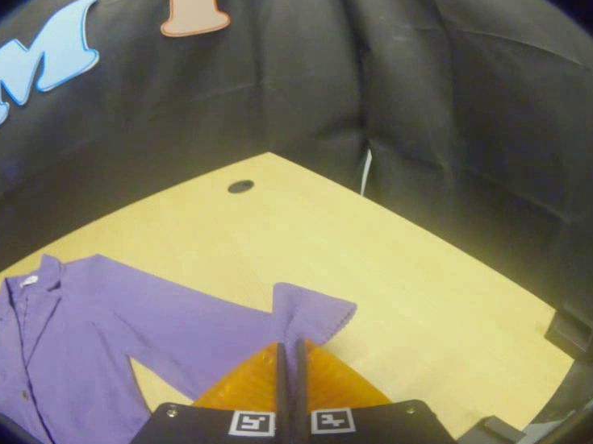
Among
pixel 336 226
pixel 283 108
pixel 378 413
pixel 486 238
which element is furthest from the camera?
pixel 283 108

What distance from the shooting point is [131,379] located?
0.175 meters

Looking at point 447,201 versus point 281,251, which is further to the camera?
point 447,201

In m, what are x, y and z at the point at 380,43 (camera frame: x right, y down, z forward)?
(0.187, -0.449, 0.418)

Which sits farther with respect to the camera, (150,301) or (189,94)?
(189,94)

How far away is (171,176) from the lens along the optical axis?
54.2 cm

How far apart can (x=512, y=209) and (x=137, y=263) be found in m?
0.670

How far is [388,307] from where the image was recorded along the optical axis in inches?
9.33

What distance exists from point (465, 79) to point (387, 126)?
237 mm

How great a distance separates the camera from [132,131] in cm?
43.6

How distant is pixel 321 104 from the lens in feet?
1.853

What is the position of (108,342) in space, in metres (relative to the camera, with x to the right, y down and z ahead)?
(-0.218, 0.156, 0.210)

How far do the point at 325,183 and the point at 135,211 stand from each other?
0.396 meters

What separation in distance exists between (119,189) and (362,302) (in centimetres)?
55.0

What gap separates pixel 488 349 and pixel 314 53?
681 mm

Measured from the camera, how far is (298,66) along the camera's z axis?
0.507 metres

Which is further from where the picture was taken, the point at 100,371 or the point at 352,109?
the point at 352,109

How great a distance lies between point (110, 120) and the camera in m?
0.392

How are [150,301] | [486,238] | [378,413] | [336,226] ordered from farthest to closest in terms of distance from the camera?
[486,238], [336,226], [150,301], [378,413]

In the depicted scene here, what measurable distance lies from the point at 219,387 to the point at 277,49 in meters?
0.670

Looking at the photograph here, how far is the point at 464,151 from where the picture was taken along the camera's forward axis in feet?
1.387

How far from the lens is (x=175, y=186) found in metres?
0.547

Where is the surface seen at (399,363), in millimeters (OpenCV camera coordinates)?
(92, 139, 183)
